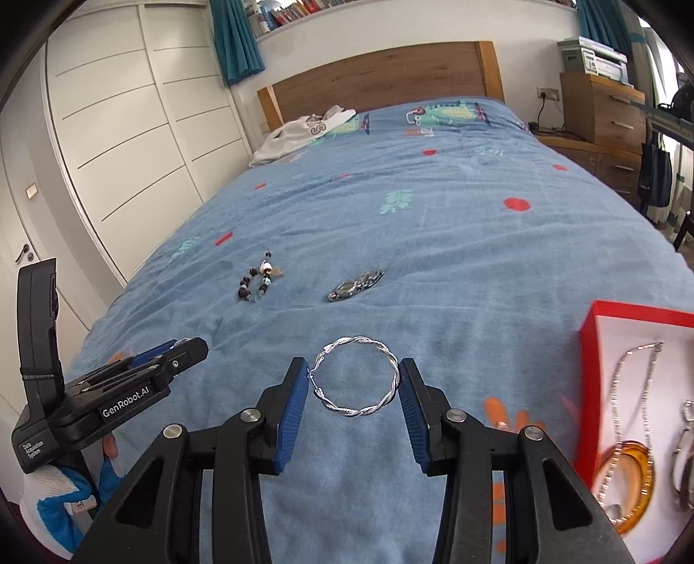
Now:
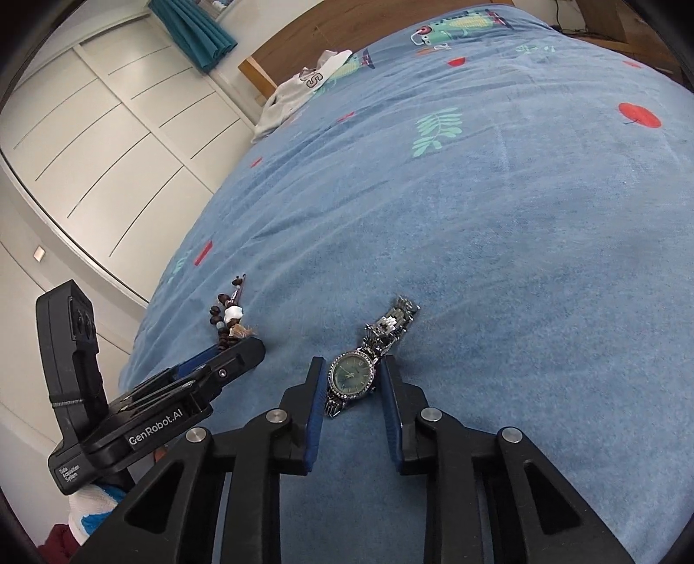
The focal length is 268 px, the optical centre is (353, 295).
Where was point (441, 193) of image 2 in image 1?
[389, 231]
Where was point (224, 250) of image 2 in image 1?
[249, 239]
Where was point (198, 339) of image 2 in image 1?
[234, 281]
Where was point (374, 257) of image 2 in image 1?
[355, 250]
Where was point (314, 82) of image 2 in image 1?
[318, 130]
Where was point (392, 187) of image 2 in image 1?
[367, 225]
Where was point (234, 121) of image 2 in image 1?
[235, 140]
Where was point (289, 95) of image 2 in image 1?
[293, 134]
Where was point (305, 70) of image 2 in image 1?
[313, 116]
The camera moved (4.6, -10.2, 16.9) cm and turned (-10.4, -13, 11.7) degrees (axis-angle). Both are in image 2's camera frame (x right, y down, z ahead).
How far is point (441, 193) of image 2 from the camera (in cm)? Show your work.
Same point in image 1: (389, 231)
Lens distortion: too large to triangulate
Depth ~ 14.4 cm
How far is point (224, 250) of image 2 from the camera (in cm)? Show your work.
Same point in image 1: (249, 239)
Lens distortion: too large to triangulate
Depth ~ 29.6 cm
